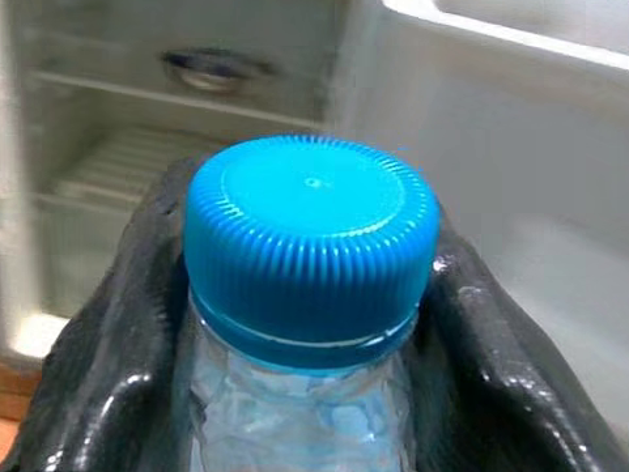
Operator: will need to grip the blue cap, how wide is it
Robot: 1.2 in
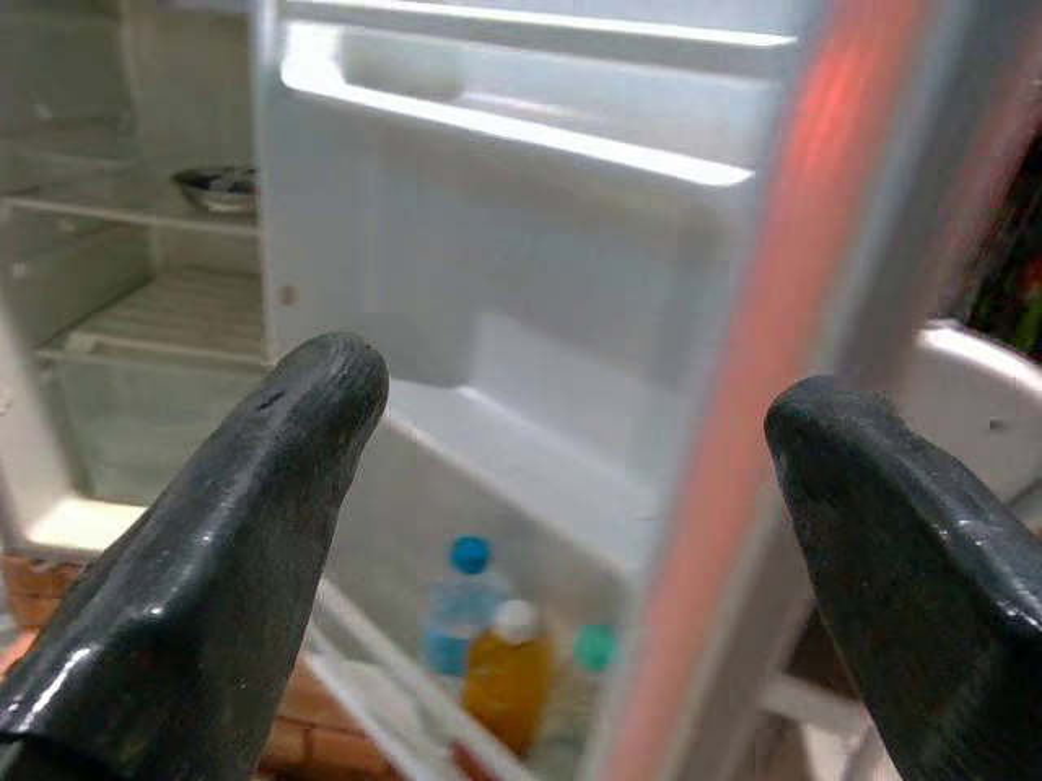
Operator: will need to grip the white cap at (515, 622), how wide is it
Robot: 1.3 in
